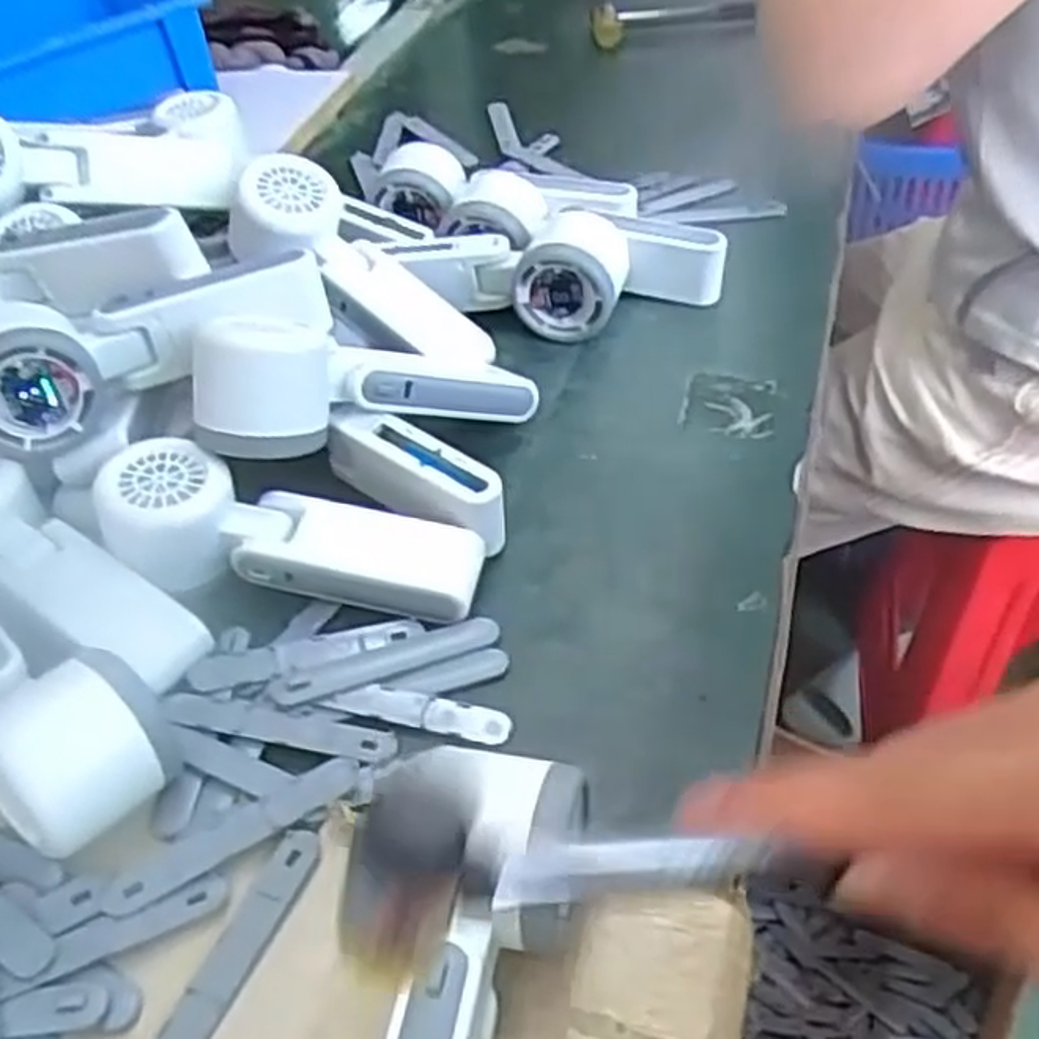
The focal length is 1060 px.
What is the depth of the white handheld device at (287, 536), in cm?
46.7
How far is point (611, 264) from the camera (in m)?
0.591
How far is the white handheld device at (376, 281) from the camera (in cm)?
59.0
